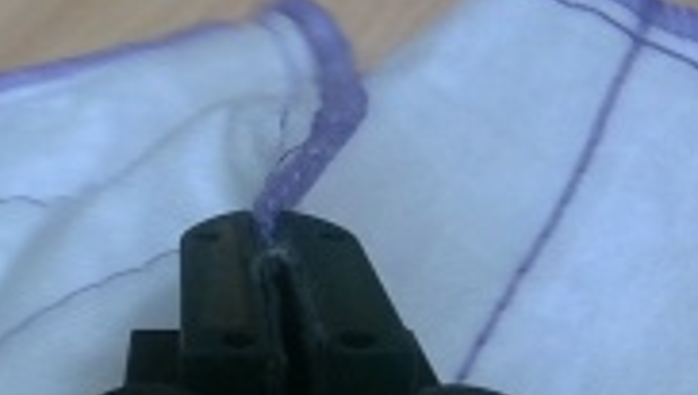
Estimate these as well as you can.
Q1. Is point (604, 258) nearer to the camera than point (197, 266), or the other way round? Tell me briefly.
A1. Closer: point (197, 266)

Q2. Is point (684, 28) farther from the camera than point (220, 316), or is it the other way around? Answer in a sentence.
A2. Point (684, 28) is the more distant one.

Q3. Of the two, point (113, 331) and point (657, 136), which is closest to the camera? Tell me briefly.
A3. Point (113, 331), I think.

